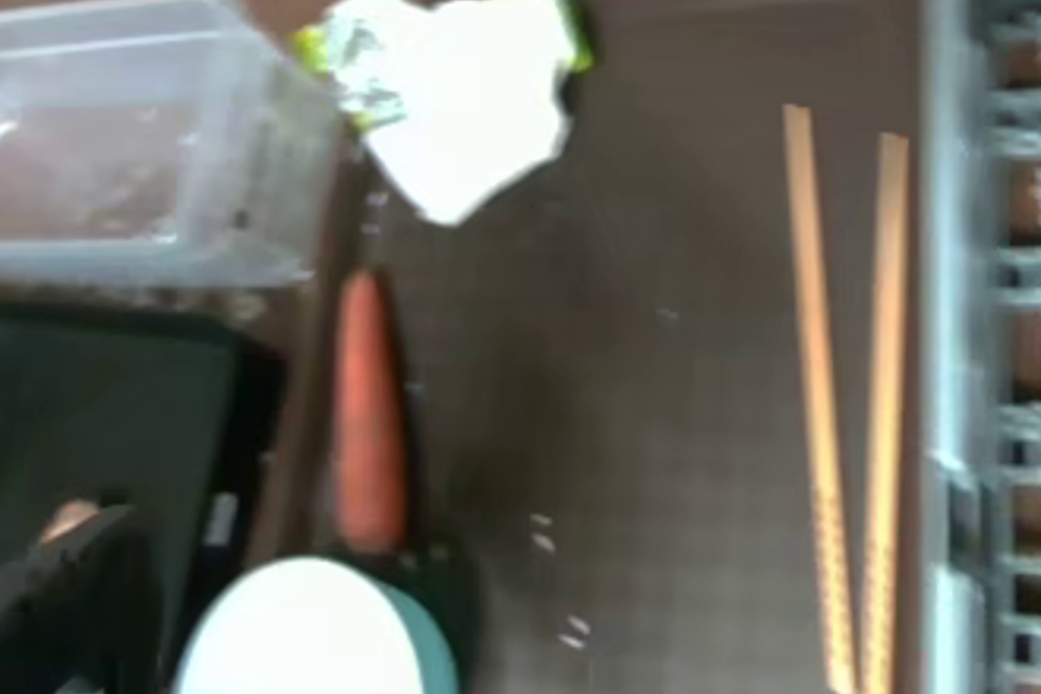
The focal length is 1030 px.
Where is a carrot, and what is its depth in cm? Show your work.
Position in the image: (370, 455)
Endpoints: (370, 272), (370, 553)
Size in pixels = 553 − 272 = 281 px
True size ≈ 13.2 cm
Distance = focal length × true size ÷ size in pixels = 1030 × 13.2 ÷ 281 = 48.4 cm
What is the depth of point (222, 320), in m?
0.539
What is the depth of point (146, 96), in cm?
60.2
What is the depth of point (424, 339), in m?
0.491
